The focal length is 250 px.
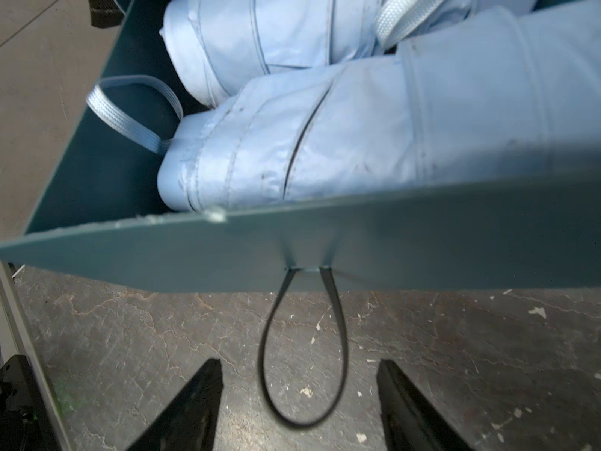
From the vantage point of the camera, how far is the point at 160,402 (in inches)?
9.99

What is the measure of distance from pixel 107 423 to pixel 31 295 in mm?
247

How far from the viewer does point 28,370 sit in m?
0.31

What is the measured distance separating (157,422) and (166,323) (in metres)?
0.27

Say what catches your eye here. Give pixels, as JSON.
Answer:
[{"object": "drawer", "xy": [424, 242]}]

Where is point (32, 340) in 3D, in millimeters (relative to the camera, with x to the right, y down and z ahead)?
(-356, 142, 337)

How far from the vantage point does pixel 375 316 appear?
23.1cm

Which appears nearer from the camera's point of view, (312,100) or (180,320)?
(312,100)

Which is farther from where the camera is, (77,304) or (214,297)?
(77,304)

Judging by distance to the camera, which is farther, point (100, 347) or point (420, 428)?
point (100, 347)

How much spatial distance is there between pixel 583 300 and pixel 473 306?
76 millimetres

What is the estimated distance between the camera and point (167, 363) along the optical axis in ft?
0.88

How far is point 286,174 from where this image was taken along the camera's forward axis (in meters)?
0.08

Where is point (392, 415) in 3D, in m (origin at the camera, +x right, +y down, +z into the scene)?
(0.031, 0.059, 0.084)

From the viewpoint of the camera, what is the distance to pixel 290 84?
94 mm

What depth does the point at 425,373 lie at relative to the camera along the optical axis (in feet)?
0.67

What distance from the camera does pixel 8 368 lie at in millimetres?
317

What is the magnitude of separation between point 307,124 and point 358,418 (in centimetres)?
21.8
